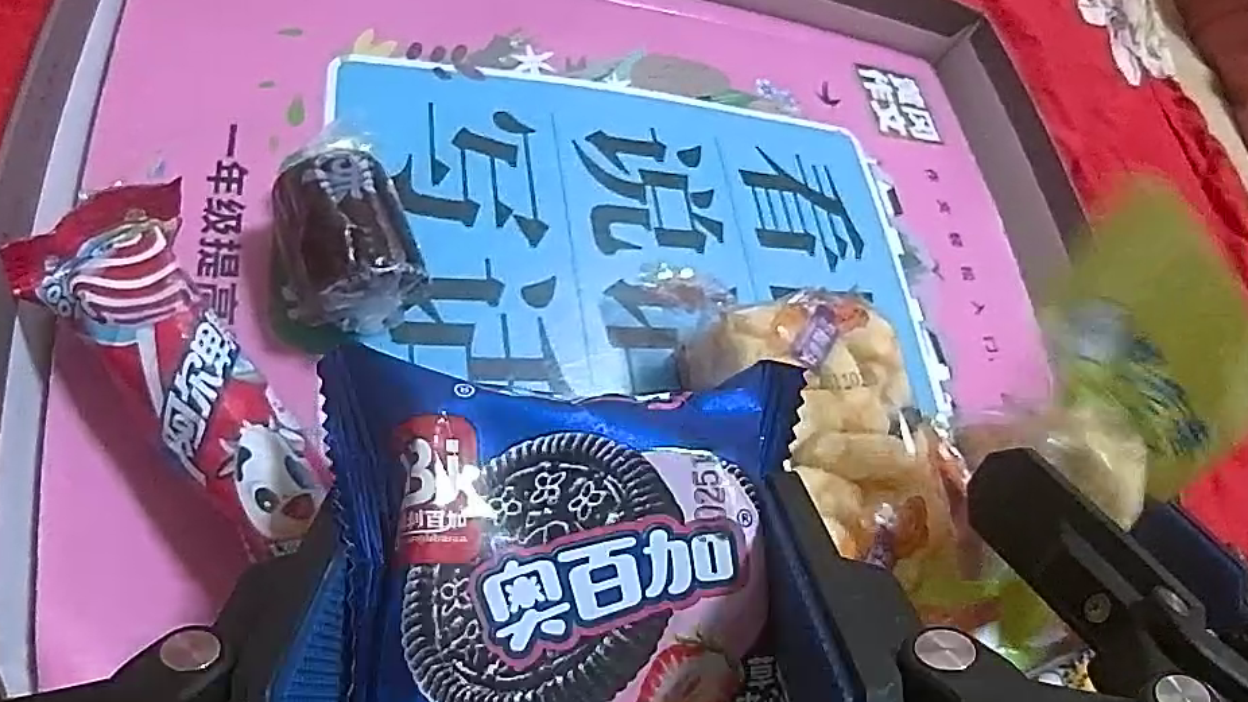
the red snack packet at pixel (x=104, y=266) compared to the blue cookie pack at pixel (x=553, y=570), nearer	blue cookie pack
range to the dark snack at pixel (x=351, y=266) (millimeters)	150
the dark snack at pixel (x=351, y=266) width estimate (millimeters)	27
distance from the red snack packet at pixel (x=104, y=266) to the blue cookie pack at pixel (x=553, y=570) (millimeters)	98
